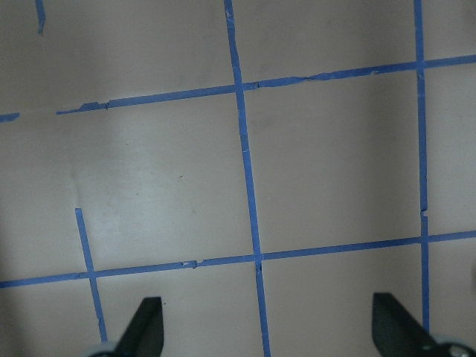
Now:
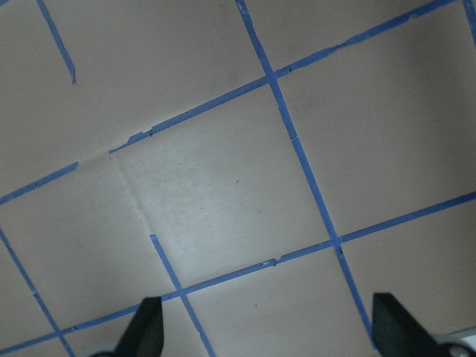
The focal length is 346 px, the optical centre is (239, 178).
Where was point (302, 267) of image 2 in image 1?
[220, 275]
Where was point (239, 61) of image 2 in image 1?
[213, 63]
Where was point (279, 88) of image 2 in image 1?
[243, 100]
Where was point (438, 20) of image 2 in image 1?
[394, 82]
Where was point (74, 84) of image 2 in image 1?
[39, 34]
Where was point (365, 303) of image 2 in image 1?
[269, 322]
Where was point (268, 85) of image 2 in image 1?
[234, 93]
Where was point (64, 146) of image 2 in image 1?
[9, 92]
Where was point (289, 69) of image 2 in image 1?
[257, 85]
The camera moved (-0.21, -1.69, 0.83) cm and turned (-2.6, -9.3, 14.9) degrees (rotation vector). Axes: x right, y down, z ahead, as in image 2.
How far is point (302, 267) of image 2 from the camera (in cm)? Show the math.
Same point in image 1: (220, 275)
Lens distortion: small
Without the rotation = (220, 275) rotated by (2.6, 9.3, -14.9) degrees = (299, 254)
Disparity in y = 254 - 267 = -13 px
Pixels from centre = 254 - 178 = 76 px
Depth = (focal length × move down - pixels from centre × move ahead) / disparity = (346 × (-1.69) - 76 × 0.83) / (-13) = (-584.74 - 63.08) / (-13) = -647.82 / (-13) = 49.8 cm
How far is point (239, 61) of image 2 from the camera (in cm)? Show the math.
Same point in image 1: (213, 63)
Lens distortion: small
Without the rotation = (213, 63) rotated by (2.6, 9.3, -14.9) degrees = (238, 50)
Disparity in y = 50 - 61 = -11 px
Pixels from centre = 50 - 178 = -128 px
Depth = (focal length × move down - pixels from centre × move ahead) / disparity = (346 × (-1.69) - (-128) × 0.83) / (-11) = (-584.74 - (-106.24)) / (-11) = -478.5 / (-11) = 43.5 cm
